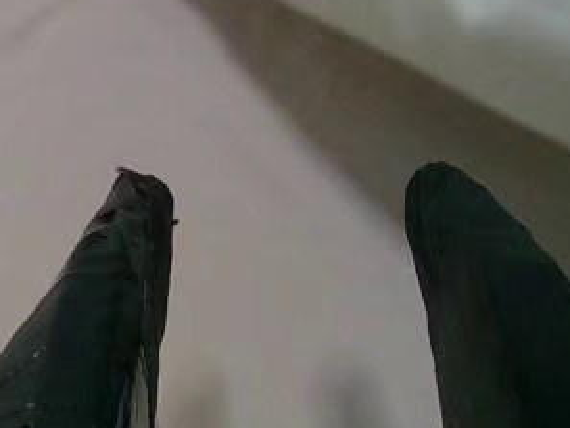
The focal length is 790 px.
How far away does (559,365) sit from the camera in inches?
2.82

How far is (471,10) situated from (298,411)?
0.136 metres

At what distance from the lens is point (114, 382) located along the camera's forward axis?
69 millimetres

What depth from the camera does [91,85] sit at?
0.329 metres

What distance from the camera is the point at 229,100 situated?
312 mm

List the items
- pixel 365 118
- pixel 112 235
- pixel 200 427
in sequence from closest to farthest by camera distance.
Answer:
pixel 112 235 → pixel 200 427 → pixel 365 118

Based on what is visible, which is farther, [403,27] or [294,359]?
[294,359]

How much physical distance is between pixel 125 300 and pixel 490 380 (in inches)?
1.37

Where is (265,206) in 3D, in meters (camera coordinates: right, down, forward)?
(-0.007, -0.003, 0.287)

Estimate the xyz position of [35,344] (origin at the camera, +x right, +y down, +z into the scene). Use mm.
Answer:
(-23, 12, 72)

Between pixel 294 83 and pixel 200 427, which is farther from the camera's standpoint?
pixel 294 83

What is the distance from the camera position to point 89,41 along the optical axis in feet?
1.116

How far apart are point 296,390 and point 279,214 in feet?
0.205

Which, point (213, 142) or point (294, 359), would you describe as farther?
point (213, 142)

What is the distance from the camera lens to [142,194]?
3.85 inches

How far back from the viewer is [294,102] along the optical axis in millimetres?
305

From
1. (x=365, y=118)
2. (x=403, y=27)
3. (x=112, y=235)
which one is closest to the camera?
(x=112, y=235)

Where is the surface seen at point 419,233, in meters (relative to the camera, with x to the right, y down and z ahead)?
(0.017, 0.002, 0.101)

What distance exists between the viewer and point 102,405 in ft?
0.217

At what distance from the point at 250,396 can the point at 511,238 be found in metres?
0.182

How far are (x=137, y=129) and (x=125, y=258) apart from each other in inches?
9.36

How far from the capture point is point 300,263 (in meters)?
0.274
